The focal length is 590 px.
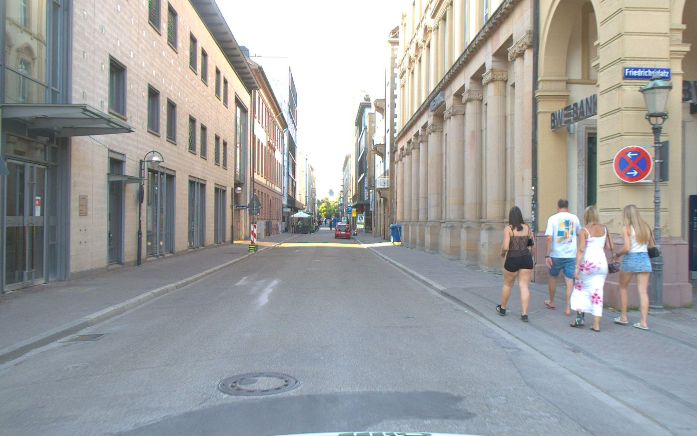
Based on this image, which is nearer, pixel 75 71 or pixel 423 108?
pixel 75 71

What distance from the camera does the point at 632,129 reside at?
10.1 m

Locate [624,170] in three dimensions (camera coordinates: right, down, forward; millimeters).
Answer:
(4571, -713, 9899)

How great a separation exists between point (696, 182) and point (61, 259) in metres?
15.7

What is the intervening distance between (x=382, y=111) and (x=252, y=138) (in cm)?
1363

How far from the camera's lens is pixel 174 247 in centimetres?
2419

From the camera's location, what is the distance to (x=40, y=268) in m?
13.5

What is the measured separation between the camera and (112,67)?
17821mm

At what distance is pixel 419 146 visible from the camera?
34.8m

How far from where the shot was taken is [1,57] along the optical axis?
11734 millimetres

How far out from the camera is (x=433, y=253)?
25970mm

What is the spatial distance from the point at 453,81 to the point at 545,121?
1006 cm

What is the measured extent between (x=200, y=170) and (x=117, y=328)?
20779mm

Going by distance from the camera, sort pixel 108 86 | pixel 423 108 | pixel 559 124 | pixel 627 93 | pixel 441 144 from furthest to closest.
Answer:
pixel 423 108
pixel 441 144
pixel 108 86
pixel 559 124
pixel 627 93

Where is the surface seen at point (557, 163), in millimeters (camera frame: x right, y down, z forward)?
(4877, -1157, 14044)

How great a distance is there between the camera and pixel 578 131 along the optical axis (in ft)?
47.0

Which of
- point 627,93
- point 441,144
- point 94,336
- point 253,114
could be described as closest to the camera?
point 94,336

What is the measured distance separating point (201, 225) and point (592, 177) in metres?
20.9

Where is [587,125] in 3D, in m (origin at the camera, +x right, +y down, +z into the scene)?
(5.67, -2.07, 14.26)

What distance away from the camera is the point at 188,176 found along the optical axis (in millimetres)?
26233

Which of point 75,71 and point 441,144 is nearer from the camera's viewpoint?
point 75,71

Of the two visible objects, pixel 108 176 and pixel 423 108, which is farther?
pixel 423 108

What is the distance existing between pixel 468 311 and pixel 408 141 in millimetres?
28847
